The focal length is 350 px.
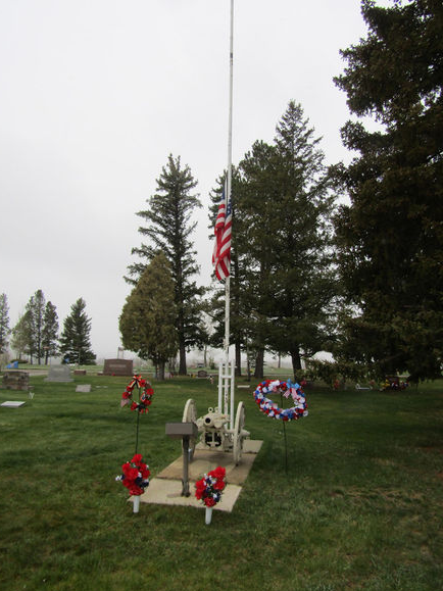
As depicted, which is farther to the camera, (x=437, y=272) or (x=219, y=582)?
(x=437, y=272)

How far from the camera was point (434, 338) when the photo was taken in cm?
667

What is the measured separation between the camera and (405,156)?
8239mm

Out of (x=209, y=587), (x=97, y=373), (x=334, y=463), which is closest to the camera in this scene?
(x=209, y=587)

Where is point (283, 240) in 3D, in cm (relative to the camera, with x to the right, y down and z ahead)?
(368, -328, 2106)

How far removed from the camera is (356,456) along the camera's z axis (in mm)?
7758

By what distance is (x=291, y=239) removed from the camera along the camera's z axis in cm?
2110

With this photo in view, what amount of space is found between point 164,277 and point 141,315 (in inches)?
131

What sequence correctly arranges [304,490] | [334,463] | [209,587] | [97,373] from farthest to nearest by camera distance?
[97,373] > [334,463] > [304,490] > [209,587]

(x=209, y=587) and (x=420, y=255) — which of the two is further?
(x=420, y=255)

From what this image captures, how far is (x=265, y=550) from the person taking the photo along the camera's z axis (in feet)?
13.1

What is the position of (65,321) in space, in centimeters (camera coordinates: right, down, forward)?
(-2597, 426, 5902)

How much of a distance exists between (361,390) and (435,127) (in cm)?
1684

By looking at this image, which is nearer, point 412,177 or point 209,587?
point 209,587

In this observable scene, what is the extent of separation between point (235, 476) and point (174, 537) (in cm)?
224

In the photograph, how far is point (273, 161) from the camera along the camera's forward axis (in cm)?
2104

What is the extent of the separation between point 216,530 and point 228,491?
1.19 metres

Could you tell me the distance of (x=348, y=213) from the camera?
944cm

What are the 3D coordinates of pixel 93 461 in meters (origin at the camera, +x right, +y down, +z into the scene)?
(-2.43, 3.16, 6.70)

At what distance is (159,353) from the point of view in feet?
81.1

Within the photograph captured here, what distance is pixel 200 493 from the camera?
4417 millimetres

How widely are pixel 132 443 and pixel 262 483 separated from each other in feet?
11.3

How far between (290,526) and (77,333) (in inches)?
2379
